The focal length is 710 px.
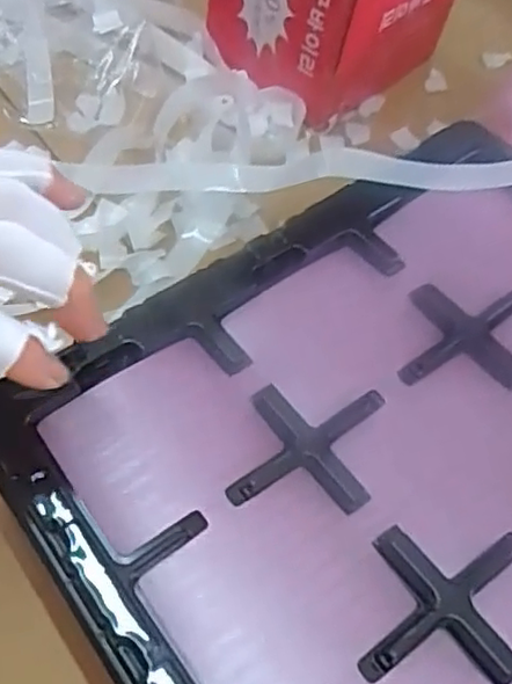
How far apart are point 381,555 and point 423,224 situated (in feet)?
0.610

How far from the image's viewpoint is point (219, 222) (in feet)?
1.567

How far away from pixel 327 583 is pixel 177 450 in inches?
3.22

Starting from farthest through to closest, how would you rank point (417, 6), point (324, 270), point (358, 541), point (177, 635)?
point (417, 6) > point (324, 270) > point (358, 541) > point (177, 635)

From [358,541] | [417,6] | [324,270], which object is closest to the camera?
[358,541]

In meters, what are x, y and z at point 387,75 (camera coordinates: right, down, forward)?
(0.098, -0.208, 0.572)

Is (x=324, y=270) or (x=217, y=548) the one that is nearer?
(x=217, y=548)

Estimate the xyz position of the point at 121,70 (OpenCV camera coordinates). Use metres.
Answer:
(-0.102, -0.201, 0.514)

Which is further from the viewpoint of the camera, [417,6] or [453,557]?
[417,6]

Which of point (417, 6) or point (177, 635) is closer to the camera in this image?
point (177, 635)

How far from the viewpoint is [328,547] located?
30.5cm

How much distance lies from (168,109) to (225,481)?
0.981 ft

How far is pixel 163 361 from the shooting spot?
1.102ft

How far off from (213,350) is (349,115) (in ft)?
0.962

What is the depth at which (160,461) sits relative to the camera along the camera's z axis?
31.1 cm

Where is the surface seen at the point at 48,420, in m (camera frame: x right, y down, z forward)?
(-0.095, 0.035, 0.312)

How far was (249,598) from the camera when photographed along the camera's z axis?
0.289 metres

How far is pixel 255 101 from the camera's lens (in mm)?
529

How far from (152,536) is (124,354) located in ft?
0.287

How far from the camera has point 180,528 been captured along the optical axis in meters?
0.299

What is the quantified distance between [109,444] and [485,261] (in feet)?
0.733

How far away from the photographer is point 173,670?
0.263m

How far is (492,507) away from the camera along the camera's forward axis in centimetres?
32.7
